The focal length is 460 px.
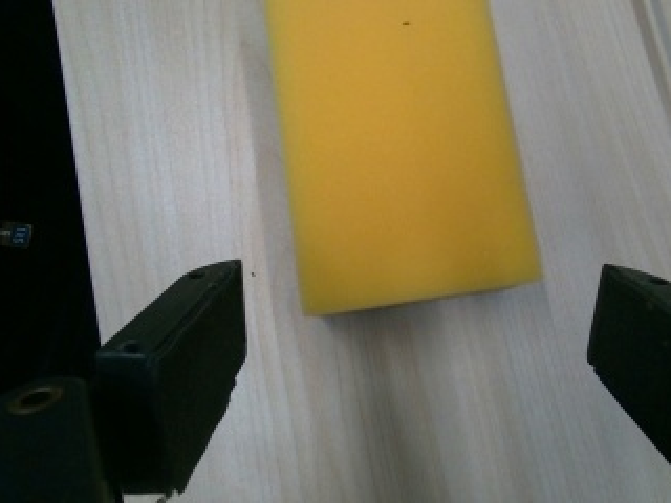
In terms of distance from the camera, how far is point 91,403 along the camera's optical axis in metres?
0.06

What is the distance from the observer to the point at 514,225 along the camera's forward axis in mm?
127

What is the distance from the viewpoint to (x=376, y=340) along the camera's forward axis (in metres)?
0.16

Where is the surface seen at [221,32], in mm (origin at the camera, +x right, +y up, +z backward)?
(-43, 84, -177)

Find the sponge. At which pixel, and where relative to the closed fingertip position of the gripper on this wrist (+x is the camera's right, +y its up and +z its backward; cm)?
(401, 147), offset (0.1, 3.6, -1.8)

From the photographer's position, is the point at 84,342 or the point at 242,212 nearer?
the point at 242,212

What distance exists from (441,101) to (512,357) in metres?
0.09

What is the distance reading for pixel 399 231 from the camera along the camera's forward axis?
0.13 metres

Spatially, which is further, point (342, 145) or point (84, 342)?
point (84, 342)

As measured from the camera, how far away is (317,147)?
13.3cm

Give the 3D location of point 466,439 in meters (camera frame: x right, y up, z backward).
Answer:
(0.045, -0.065, -0.153)

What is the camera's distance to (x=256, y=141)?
171 mm

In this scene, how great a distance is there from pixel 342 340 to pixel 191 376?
3.60 inches

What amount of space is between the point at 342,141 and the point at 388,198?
0.02m

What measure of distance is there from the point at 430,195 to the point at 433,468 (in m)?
0.09

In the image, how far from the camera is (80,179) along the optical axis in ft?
0.57

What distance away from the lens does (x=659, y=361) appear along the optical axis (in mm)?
71

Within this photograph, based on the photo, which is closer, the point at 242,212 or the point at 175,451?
the point at 175,451
